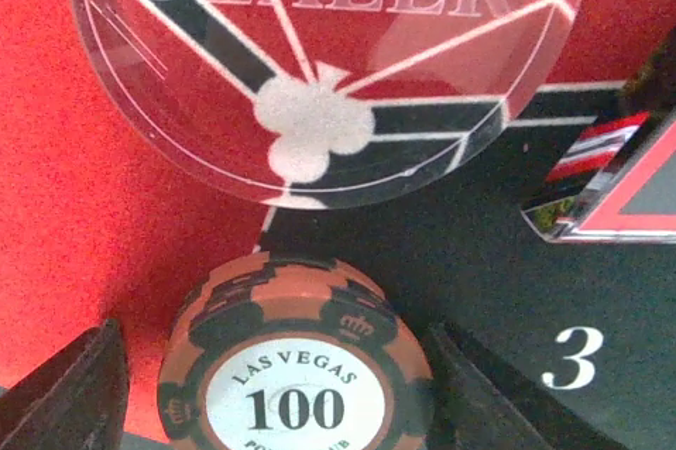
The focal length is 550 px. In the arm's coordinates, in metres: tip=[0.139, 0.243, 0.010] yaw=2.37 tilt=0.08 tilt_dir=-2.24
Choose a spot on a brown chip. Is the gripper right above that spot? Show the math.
Brown chip: at (297, 387)
Spot straight below the gripper: (274, 354)
Error right in the picture ≈ 0.003 m
Error up in the picture ≈ 0.008 m (measured in the arm's xy plane; from this camera angle, the point appears below the landing spot)
Picture right, in the arm's axes = (cos(yaw), sin(yaw)) = (cos(2.37), sin(2.37)) = (-0.717, 0.697)
Picture up, in the arm's axes = (-sin(yaw), cos(yaw)) = (-0.697, -0.717)
Move = error right · picture right + error up · picture up = 0.003 · (-0.717, 0.697) + 0.008 · (-0.697, -0.717) = (-0.008, -0.004) m
Goal = tip + move = (0.139, 0.243) + (-0.008, -0.004) = (0.131, 0.239) m
Length of the move = √((-0.008)² + (-0.004)²) = 0.009 m
Lined up (within 0.02 m)? 0.009 < 0.02, so yes
